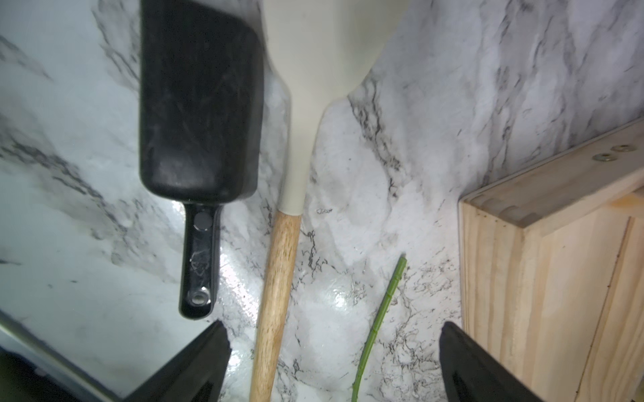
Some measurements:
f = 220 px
From the end effector fingertips to the wooden-handled spatula seen at (327, 38) it is 0.123 m.
Your fingertips get to the wooden handle seen at (285, 236) if you move the hand 0.025 m to the left, 0.015 m up and 0.045 m forward.
